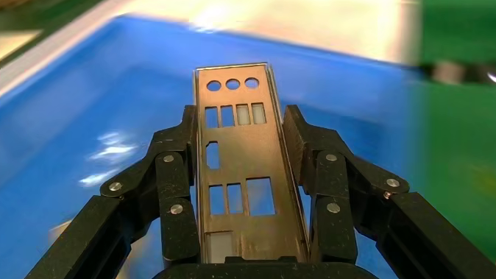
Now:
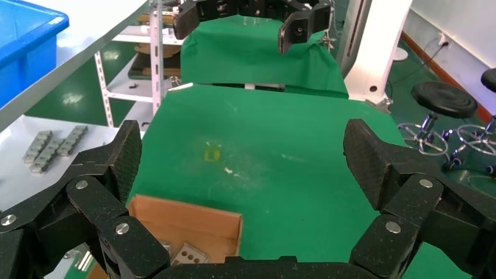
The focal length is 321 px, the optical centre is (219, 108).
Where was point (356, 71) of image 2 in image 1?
out of view
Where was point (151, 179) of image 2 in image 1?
hidden
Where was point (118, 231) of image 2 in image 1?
on the gripper
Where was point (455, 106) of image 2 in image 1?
out of view
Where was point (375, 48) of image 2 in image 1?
out of view
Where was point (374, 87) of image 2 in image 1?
out of view
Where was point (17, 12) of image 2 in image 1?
[343, 66]
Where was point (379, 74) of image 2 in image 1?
out of view
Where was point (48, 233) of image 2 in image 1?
on the gripper
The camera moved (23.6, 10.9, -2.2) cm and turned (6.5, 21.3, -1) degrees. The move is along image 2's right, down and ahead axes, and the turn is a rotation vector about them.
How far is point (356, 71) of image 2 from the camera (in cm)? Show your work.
Match in image 1: out of view, so can't triangulate
Depth ≈ 200.2 cm
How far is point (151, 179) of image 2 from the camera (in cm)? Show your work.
Match in image 1: hidden, so can't triangulate
Depth ≈ 62.4 cm
